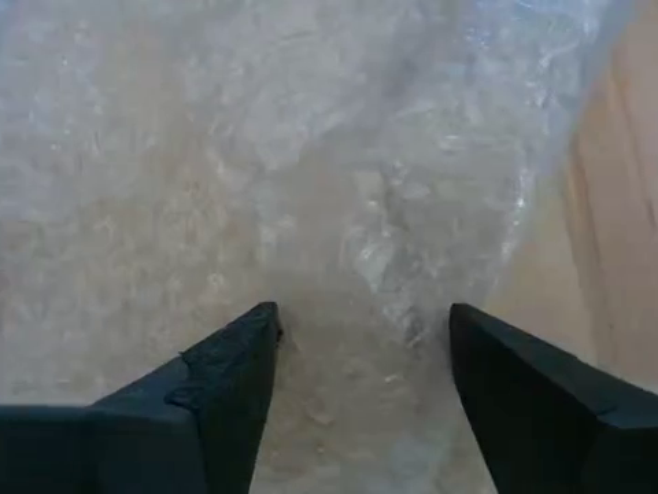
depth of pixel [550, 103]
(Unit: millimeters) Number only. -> 123
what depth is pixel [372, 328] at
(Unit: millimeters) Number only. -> 112
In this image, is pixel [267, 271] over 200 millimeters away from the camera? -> no
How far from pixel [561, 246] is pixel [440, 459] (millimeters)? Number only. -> 62
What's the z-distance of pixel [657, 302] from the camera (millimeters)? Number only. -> 113
